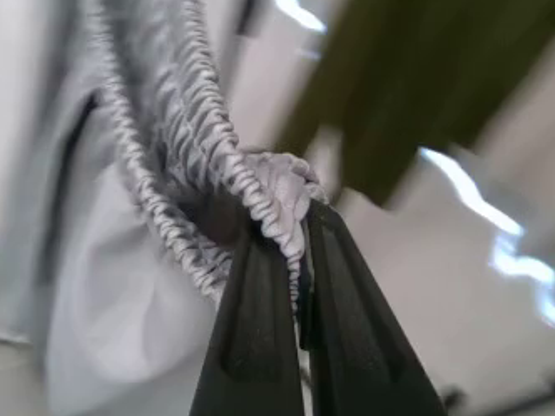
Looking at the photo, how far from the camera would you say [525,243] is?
4.615ft

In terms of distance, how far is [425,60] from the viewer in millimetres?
636

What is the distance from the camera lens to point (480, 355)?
1231mm

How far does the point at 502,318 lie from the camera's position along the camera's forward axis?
1.308 meters

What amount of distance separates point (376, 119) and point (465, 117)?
11.4 centimetres

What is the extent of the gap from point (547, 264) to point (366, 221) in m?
0.493

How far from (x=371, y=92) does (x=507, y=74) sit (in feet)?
0.526

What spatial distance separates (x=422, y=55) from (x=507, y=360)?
34.79 inches

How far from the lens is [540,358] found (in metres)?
1.277

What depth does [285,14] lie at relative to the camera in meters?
1.730

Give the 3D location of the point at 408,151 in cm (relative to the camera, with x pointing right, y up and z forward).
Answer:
(17.8, 7.7, 75.0)

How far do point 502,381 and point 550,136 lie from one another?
59.7 cm

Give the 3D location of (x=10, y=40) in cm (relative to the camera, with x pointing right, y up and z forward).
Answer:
(-68.8, 43.2, 135.6)

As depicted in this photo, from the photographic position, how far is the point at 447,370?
1.183 meters

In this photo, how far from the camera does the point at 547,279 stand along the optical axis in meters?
1.418

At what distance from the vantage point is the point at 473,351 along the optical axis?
4.042ft

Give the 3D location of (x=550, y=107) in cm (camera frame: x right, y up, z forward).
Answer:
(64.6, 23.7, 131.8)
